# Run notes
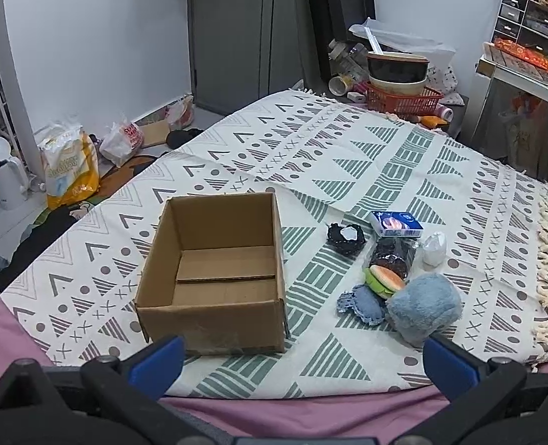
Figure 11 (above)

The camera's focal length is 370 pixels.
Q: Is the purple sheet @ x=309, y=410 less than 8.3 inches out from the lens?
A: No.
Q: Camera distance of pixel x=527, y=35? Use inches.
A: 30.8
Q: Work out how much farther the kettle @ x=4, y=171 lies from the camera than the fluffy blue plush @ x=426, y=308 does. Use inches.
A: 32.0
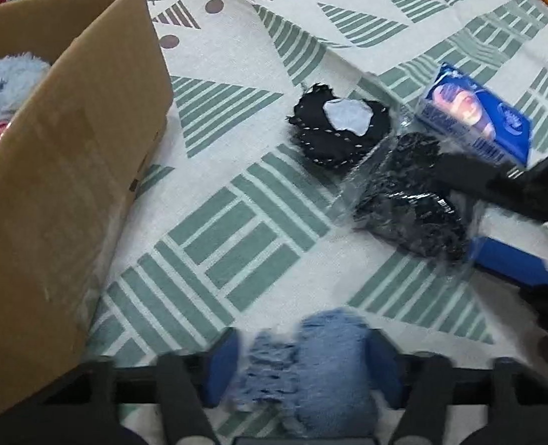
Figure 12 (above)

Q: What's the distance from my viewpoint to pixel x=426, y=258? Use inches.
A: 6.8
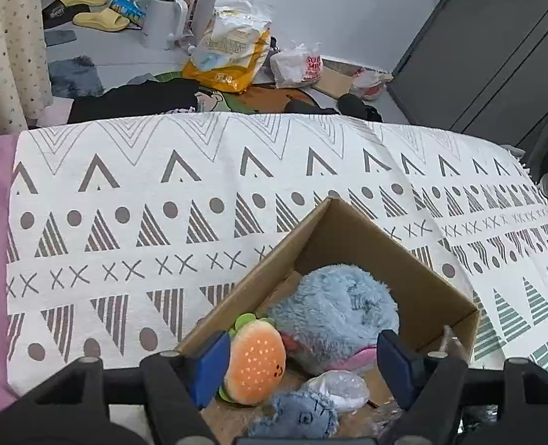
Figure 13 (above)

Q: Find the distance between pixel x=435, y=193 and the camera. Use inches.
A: 19.0
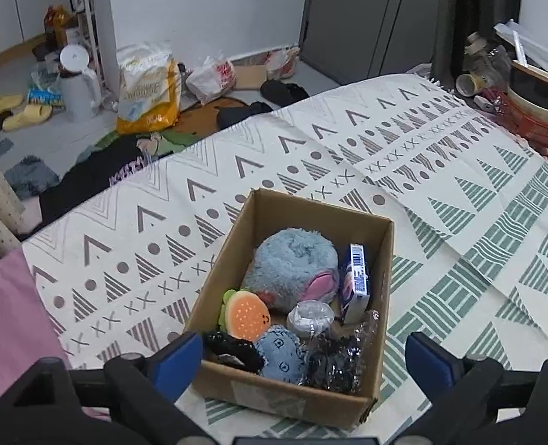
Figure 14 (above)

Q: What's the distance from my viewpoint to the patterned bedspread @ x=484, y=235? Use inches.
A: 18.9
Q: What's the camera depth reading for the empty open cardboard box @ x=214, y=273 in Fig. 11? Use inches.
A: 20.3
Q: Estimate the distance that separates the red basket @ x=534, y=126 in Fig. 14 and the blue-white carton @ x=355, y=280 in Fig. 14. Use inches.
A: 23.9
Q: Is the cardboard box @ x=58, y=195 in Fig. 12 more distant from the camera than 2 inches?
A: Yes.
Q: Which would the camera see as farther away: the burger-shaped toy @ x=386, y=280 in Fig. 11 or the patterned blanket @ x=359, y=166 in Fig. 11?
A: patterned blanket
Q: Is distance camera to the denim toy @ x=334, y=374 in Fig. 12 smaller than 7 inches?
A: Yes.
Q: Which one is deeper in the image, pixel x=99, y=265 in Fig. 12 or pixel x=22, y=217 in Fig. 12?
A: pixel x=99, y=265 in Fig. 12
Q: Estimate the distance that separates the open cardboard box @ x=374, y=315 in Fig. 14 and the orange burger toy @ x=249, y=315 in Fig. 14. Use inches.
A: 4.6
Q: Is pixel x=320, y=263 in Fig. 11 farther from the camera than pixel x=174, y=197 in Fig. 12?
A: Yes.
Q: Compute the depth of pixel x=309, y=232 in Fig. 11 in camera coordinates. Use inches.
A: 22.8
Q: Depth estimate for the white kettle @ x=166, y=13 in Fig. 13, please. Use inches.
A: 44.3
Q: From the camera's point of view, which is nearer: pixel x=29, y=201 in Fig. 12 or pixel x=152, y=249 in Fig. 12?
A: pixel x=29, y=201 in Fig. 12
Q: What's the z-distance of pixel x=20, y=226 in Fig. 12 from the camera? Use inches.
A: 3.8
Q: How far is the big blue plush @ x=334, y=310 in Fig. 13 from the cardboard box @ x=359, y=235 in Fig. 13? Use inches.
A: 2.7
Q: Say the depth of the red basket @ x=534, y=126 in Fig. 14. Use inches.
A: 24.8
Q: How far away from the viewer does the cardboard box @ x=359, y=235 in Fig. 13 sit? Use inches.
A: 11.2
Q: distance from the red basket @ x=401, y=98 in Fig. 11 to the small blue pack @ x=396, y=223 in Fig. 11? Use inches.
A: 18.5
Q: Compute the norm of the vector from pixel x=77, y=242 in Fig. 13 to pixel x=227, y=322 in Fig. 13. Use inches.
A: 6.3
